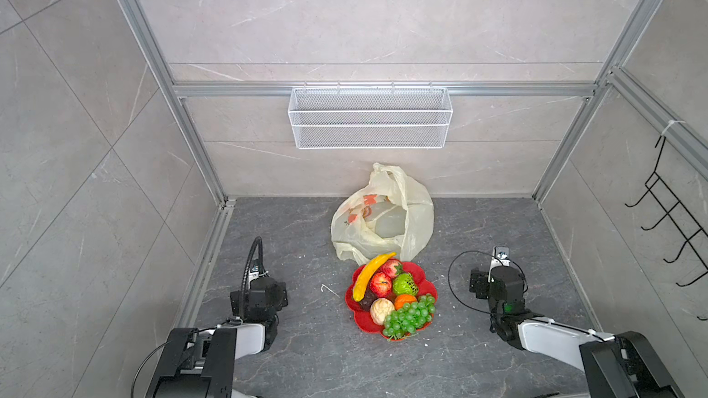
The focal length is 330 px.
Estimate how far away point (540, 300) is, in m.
0.969
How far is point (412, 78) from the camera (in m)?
0.926
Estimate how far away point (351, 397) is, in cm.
80.6
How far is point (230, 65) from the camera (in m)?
0.894
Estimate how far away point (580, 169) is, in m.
1.060
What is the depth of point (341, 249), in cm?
100.6
